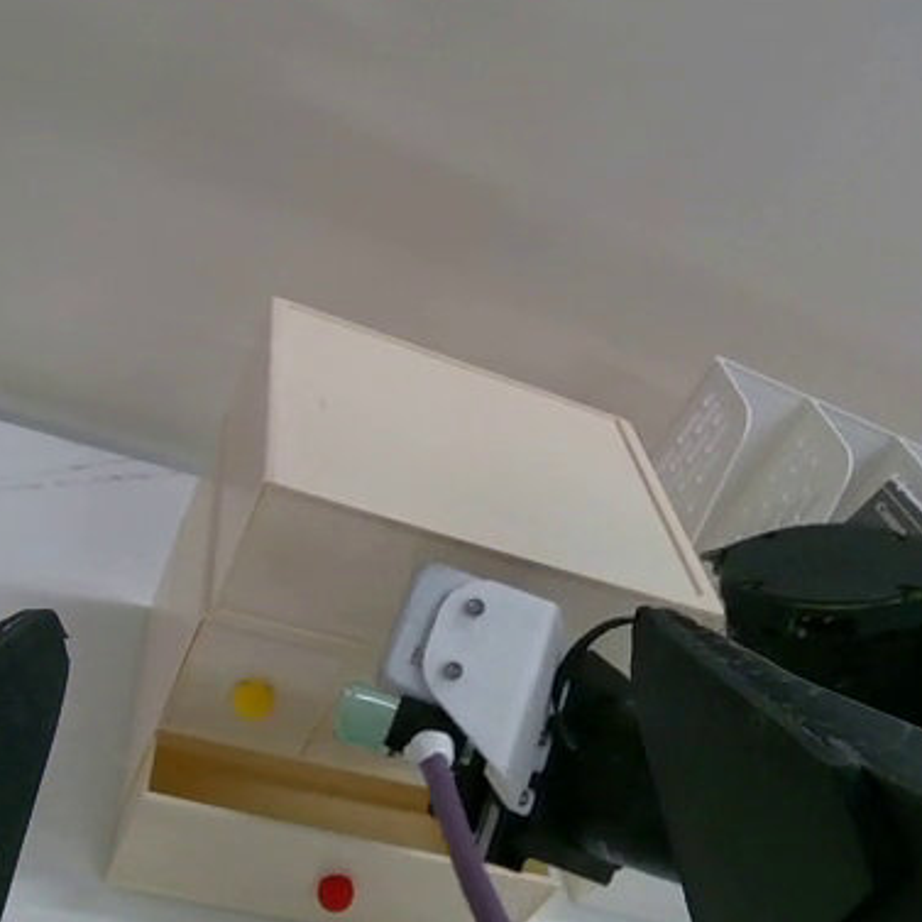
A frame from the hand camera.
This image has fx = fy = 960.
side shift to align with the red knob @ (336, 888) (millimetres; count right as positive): -15
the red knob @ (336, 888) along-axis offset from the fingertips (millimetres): 80
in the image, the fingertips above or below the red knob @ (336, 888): above
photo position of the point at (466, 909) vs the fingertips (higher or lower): lower
